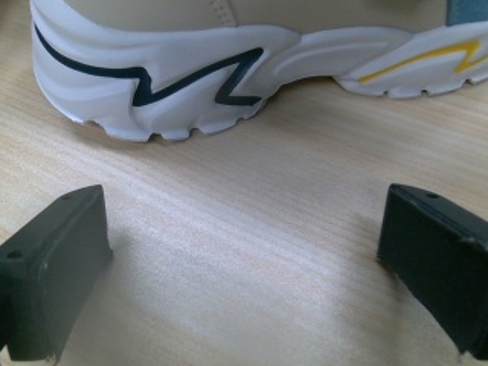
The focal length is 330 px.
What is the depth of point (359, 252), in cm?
10.0
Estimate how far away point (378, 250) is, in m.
0.099
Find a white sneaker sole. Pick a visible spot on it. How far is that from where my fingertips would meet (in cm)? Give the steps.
Where the fingertips would meet: at (240, 202), depth ≈ 11.2 cm
White sneaker sole: at (166, 83), depth ≈ 10.2 cm
Forward = object depth − fingertip depth = 10.2 − 11.2 = -1.0 cm
Right of the fingertips ≈ -2.3 cm
Down from the fingertips ≈ -3.7 cm
Total distance = √(forward² + right² + down²) = √((-1.0)² + (-2.3)² + (-3.7)²) = 4.5 cm
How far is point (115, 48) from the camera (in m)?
0.094
